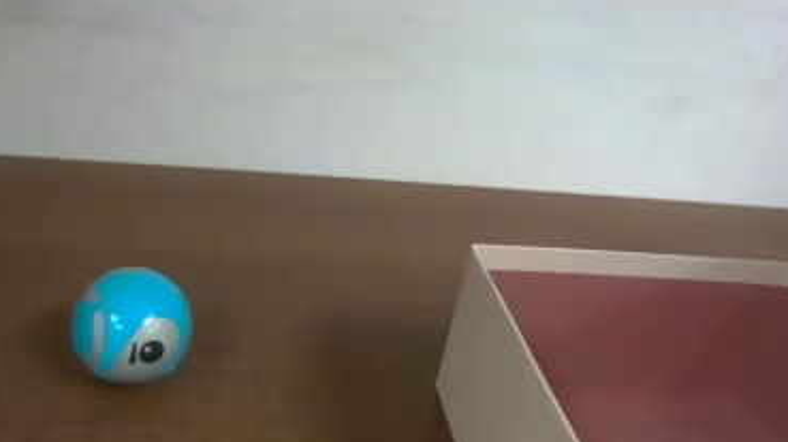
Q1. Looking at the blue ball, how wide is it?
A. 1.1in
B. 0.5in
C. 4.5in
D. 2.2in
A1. D

